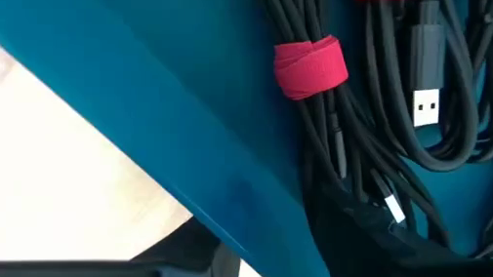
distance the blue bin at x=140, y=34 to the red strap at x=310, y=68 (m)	0.062
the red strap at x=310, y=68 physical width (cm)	2.3
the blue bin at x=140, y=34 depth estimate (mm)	114
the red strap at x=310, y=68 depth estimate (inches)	4.0
